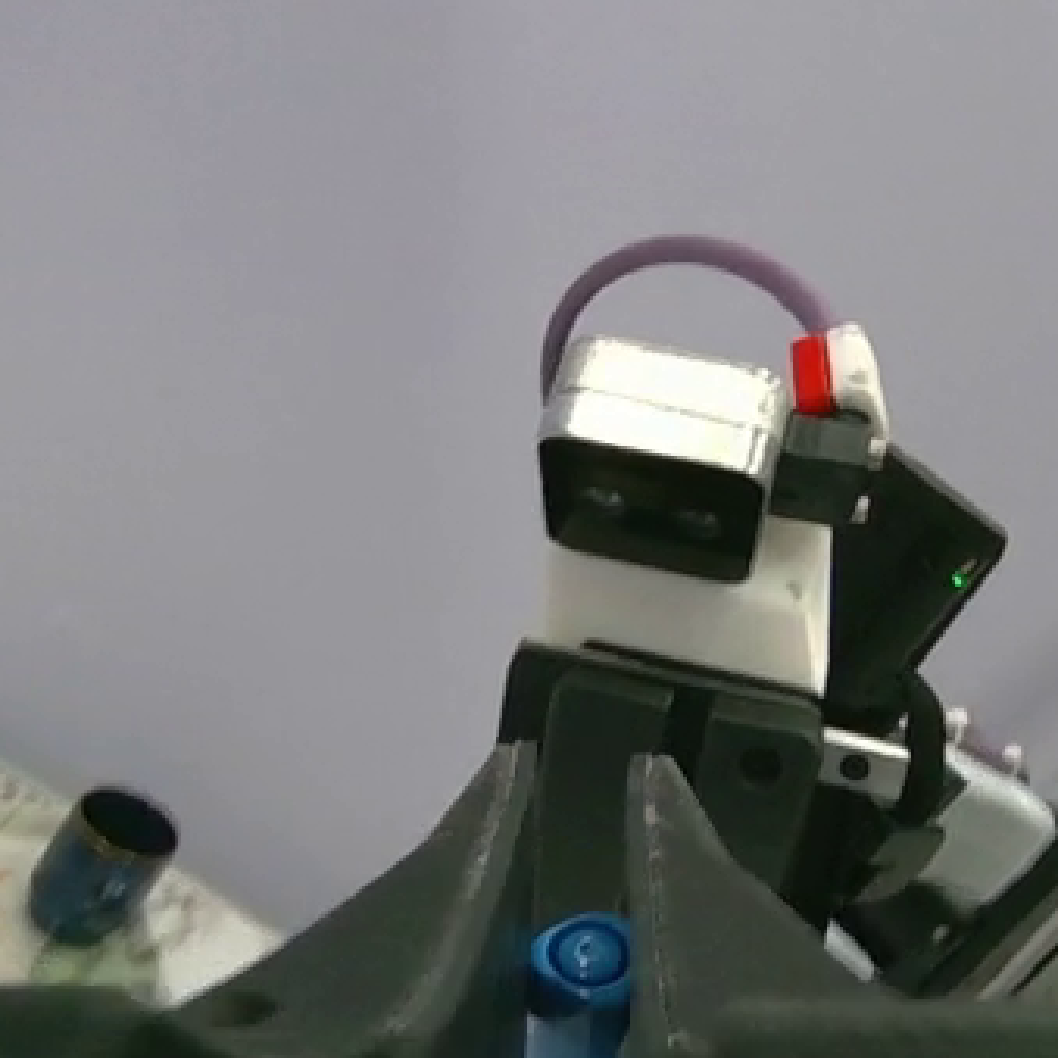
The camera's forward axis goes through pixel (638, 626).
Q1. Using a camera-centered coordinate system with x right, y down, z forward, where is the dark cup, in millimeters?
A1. (-302, 134, 688)

